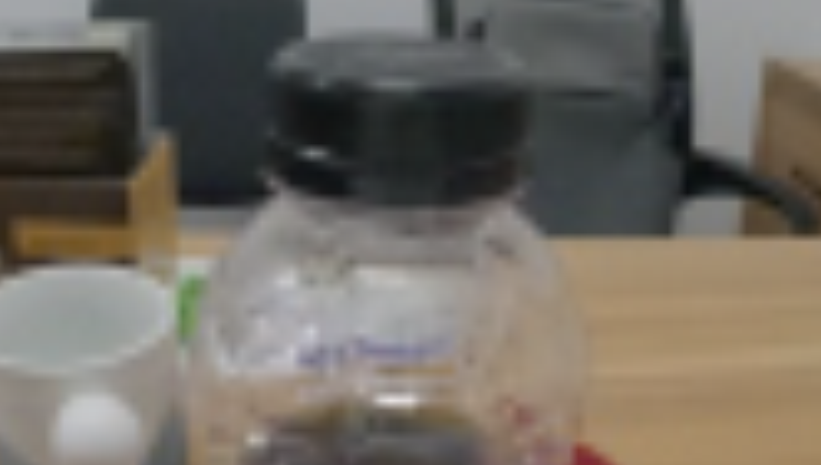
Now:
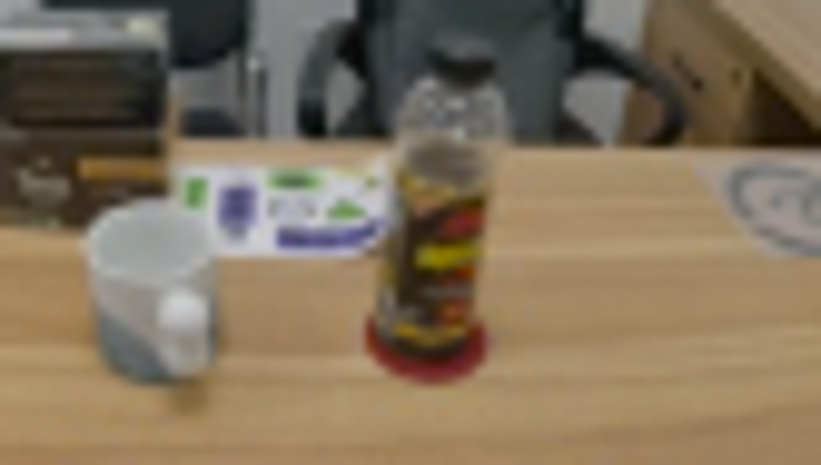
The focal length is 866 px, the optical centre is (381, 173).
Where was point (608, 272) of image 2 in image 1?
[793, 386]
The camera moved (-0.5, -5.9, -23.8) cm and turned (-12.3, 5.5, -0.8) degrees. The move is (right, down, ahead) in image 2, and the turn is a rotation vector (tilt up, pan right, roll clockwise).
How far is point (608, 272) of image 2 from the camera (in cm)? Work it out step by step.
Match in image 1: (793, 386)
Lens distortion: too large to triangulate
Depth by eye: about 71.4 cm
